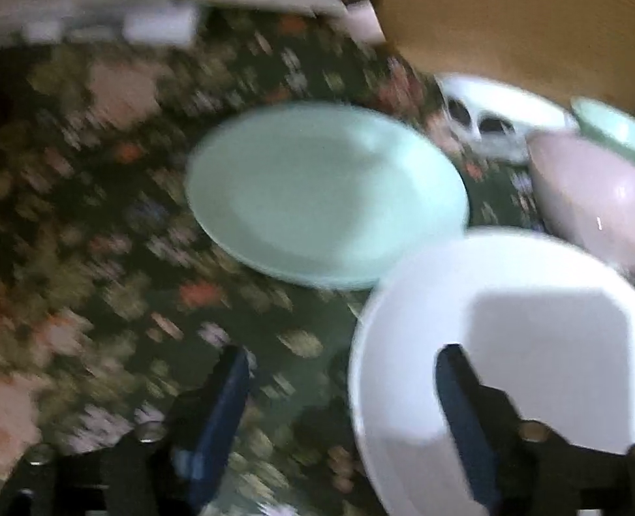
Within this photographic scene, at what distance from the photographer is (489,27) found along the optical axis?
0.354 meters

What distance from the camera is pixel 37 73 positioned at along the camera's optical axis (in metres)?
0.208

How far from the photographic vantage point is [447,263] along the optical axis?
191mm

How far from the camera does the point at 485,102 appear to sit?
0.378 metres

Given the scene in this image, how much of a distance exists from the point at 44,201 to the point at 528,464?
0.310m

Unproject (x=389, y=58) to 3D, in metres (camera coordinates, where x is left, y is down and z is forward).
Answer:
(-0.061, -0.175, 0.315)

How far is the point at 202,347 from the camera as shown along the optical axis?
181mm

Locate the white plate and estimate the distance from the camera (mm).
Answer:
[533,353], 187 mm

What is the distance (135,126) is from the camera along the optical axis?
0.264 metres

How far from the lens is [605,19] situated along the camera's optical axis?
32.2 cm

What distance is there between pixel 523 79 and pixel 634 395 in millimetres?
385

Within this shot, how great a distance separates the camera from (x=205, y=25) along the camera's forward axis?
0.231m

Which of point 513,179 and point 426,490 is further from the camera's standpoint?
point 513,179

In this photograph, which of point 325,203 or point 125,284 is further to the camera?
point 325,203

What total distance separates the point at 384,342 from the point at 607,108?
47.0 centimetres

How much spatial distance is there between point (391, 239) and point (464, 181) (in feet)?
0.326

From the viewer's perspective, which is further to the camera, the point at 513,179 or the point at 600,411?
the point at 513,179

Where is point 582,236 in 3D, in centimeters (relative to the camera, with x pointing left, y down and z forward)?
(-15.8, -1.2, 20.2)
